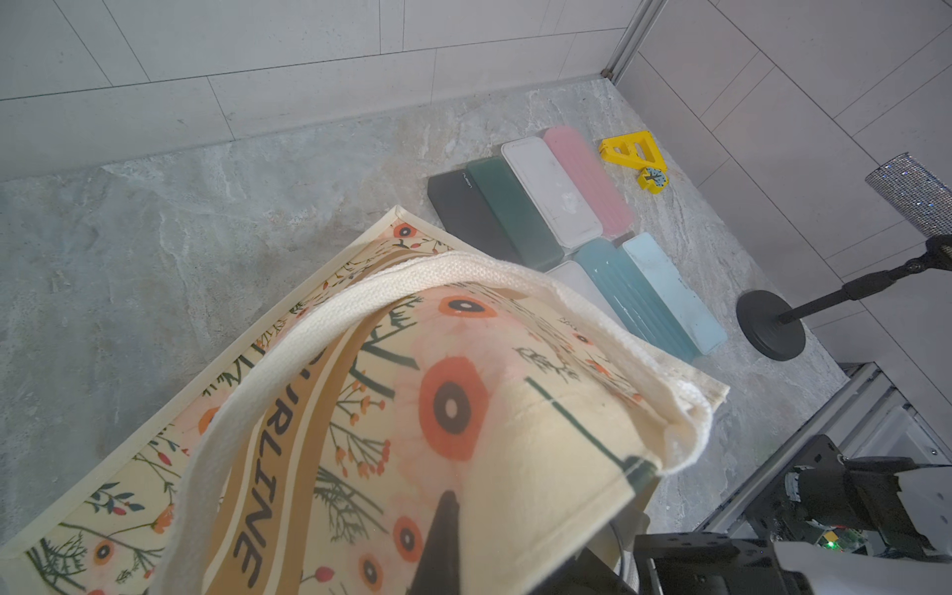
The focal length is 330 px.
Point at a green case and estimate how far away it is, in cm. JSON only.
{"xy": [507, 199], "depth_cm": 49.9}
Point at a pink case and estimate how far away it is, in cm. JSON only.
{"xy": [580, 162], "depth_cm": 57.0}
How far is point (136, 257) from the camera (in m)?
0.38
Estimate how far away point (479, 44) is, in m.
0.56
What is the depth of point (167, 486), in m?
0.29
